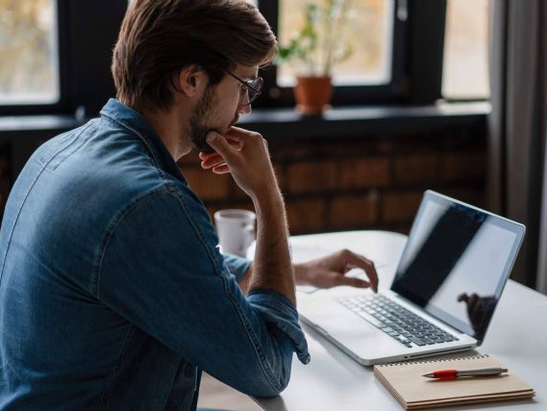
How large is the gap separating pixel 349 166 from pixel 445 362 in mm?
2087

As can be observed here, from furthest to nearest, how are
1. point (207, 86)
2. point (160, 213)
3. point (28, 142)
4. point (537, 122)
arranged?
point (537, 122)
point (28, 142)
point (207, 86)
point (160, 213)

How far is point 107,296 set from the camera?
101 cm

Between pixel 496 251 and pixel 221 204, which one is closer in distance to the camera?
pixel 496 251

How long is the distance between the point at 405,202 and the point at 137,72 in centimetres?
240

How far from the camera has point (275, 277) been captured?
1.20 m

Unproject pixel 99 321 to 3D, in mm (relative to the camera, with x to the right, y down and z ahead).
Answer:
(-228, 152, 1052)

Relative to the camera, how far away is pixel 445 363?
1242 millimetres

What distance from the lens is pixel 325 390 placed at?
1.19 metres

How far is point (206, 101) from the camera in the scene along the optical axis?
1206mm

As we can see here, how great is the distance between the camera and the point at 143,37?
116 centimetres

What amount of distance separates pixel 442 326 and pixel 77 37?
207 centimetres

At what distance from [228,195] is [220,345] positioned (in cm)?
210

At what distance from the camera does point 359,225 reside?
11.1 ft

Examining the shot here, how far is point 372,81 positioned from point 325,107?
445 mm

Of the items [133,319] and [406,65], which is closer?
[133,319]

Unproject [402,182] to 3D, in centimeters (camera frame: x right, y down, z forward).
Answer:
(55, -10, 342)

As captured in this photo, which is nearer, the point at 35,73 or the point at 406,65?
the point at 35,73

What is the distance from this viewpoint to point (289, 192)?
3.22 m

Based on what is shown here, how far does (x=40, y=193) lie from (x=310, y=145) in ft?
7.14

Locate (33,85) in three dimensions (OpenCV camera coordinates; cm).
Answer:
(-92, -46, 306)

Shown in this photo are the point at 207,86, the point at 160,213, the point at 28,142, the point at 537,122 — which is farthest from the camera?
the point at 537,122

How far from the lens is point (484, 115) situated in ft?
11.3
